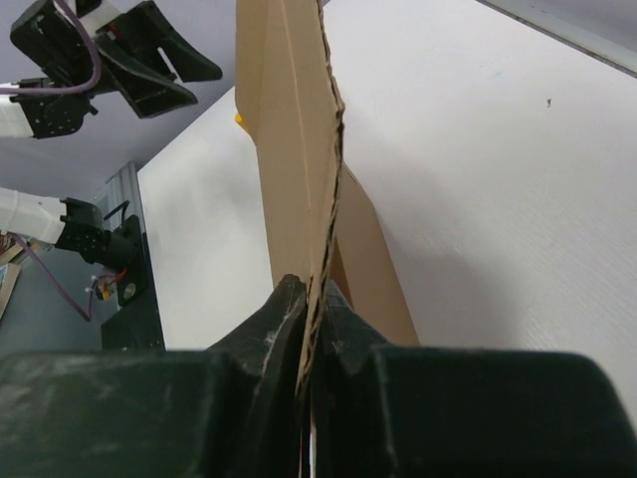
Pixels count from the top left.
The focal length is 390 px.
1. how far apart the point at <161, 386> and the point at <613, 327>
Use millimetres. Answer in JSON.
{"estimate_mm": 414}
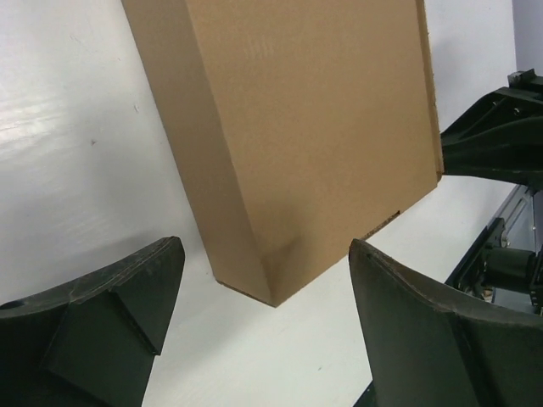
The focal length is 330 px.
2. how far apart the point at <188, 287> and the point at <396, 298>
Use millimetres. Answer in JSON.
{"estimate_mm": 141}
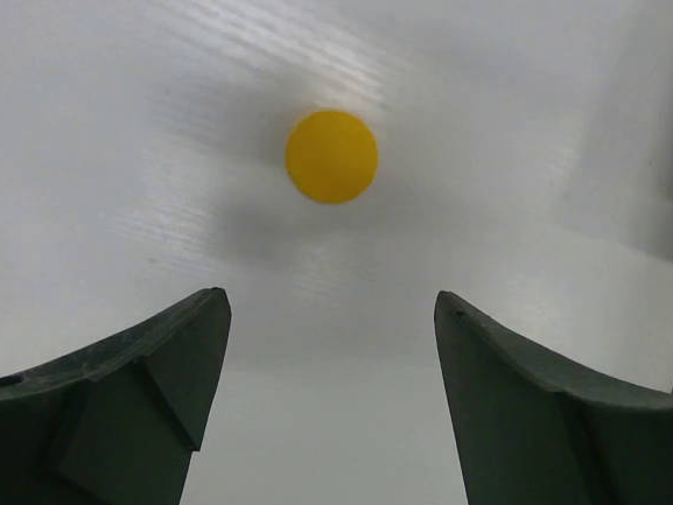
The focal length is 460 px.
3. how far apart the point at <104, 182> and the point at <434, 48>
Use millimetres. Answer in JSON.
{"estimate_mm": 154}
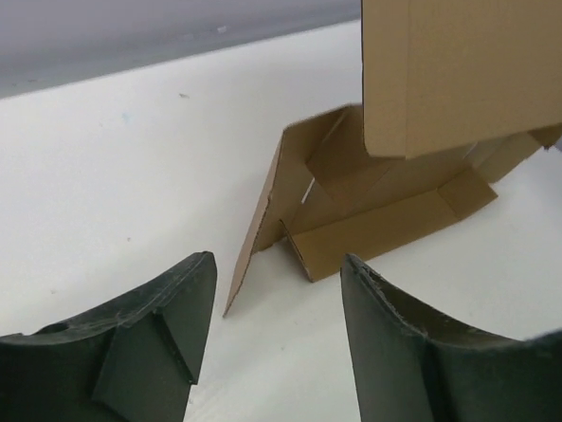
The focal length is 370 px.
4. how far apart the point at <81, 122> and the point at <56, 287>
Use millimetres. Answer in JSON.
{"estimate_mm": 200}
